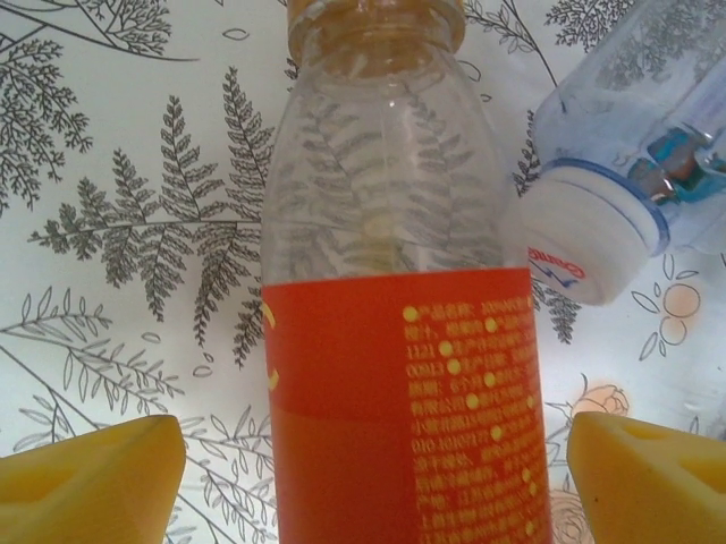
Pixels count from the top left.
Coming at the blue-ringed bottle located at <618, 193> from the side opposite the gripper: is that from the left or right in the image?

right

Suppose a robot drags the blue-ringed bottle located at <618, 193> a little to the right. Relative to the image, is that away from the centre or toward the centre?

away from the centre

